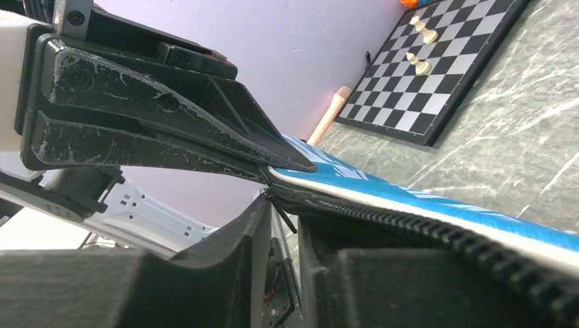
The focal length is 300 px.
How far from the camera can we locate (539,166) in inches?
11.86

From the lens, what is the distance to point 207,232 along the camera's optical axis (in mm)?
511

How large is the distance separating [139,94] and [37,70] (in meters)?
0.035

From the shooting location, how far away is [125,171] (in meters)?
0.736

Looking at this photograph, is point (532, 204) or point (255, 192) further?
point (255, 192)

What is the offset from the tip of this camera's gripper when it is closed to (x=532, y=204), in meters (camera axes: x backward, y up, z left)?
(-0.139, -0.023, -0.240)

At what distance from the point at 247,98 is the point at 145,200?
35.0cm

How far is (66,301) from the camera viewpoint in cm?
3.0

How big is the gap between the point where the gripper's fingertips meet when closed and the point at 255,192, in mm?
700

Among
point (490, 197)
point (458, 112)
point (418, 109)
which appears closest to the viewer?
point (490, 197)

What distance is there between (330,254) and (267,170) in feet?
0.260

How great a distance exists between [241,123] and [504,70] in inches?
16.11

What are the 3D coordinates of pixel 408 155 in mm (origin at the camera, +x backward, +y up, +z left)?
(-466, 11, -179)

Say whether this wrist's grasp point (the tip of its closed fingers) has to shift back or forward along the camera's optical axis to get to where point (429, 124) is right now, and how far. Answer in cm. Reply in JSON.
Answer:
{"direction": "forward", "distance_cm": 28.5}

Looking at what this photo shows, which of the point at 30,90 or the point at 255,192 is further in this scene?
the point at 255,192

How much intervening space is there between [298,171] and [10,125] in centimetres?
12.9

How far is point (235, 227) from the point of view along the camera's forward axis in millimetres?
97

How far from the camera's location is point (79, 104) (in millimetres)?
116

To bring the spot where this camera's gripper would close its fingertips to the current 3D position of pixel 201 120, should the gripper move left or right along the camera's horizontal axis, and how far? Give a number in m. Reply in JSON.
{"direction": "left", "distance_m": 0.038}

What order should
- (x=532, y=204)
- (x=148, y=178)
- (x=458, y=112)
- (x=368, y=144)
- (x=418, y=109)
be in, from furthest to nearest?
(x=148, y=178) → (x=368, y=144) → (x=418, y=109) → (x=458, y=112) → (x=532, y=204)

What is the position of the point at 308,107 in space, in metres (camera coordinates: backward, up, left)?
(-0.778, 0.144, -0.037)

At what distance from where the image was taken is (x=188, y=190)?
31.15 inches

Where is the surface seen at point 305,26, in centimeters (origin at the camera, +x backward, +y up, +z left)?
(-70.2, 32.2, -2.5)

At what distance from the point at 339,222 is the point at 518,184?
0.306 metres

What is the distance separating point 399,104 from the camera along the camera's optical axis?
52.1cm

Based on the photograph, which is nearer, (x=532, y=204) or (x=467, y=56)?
(x=532, y=204)

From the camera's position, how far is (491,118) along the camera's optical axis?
1.234 ft
